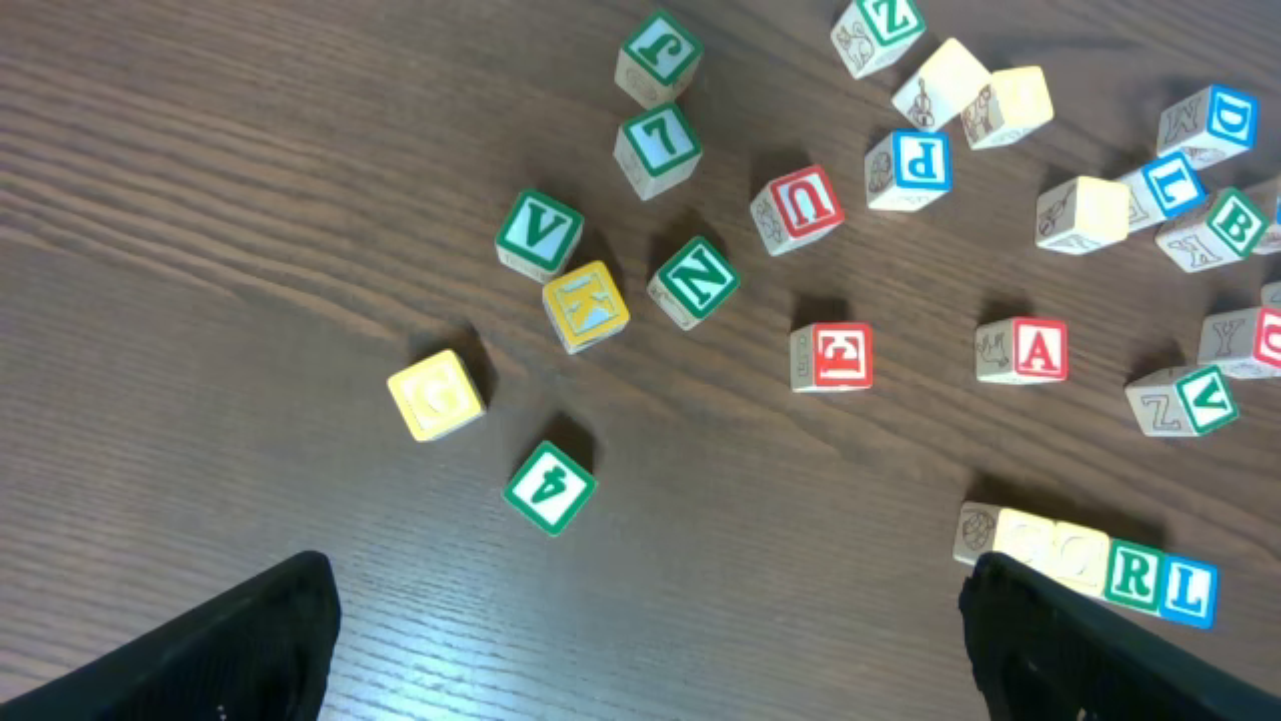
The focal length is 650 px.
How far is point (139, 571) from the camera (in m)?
0.277
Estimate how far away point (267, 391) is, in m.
0.293
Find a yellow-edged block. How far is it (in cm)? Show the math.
Position in the image: (433, 389)
Edge pixels: (419, 362), (453, 430)
Span in the image = √((453 - 419)² + (430 - 362)²) = 76 px
True span ≈ 3.2 cm
Depth = focal length × true span / span in the image = 650 × 3.2 / 76 = 27.4 cm
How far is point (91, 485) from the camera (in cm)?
27.8
